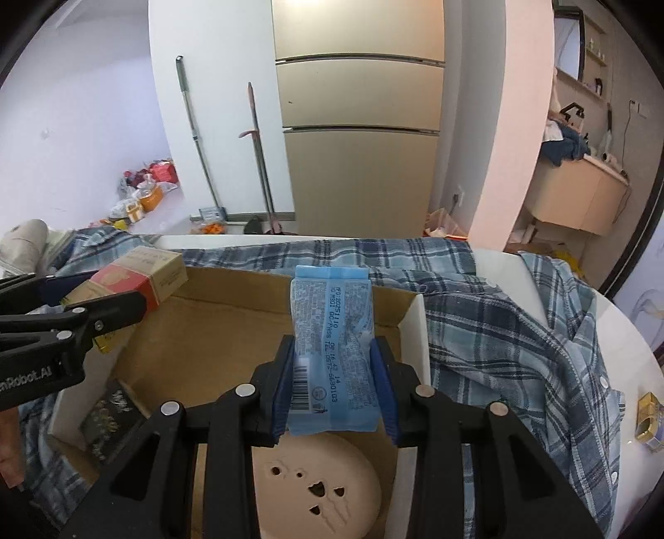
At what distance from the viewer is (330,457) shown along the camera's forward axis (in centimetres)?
11.1

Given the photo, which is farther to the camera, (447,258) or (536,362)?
(447,258)

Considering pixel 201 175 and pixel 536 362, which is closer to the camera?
pixel 536 362

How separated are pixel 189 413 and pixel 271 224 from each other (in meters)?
1.242

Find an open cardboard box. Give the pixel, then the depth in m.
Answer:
[216, 328], 0.185 m

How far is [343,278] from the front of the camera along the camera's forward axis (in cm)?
12.7

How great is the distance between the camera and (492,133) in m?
0.717

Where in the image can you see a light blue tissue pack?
[332, 348]

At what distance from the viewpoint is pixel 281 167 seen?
1.349m

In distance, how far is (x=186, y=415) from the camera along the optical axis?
64mm

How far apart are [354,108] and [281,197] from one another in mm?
909

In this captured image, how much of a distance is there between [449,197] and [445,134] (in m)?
0.353

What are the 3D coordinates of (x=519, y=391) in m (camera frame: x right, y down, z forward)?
(0.129, 0.078, 0.126)

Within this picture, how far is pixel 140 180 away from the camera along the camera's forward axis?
196.1 centimetres

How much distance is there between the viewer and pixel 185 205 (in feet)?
6.226

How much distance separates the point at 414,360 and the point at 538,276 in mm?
195

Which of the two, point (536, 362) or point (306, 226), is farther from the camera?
point (306, 226)

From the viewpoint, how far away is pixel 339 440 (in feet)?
0.389

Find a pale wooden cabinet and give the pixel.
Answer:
[581,199]

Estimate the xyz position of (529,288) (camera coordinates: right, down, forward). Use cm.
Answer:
(21.1, 1.2, 21.1)
